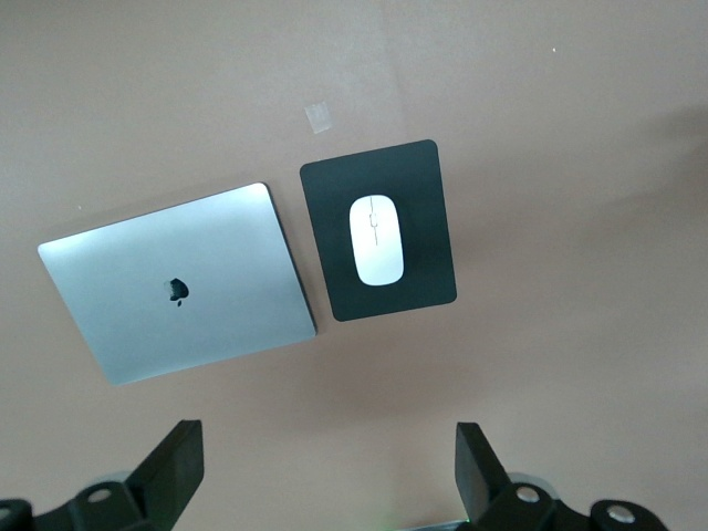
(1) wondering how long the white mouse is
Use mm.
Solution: 108 millimetres
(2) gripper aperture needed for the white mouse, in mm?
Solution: 57 millimetres
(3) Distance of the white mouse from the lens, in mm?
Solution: 509 millimetres
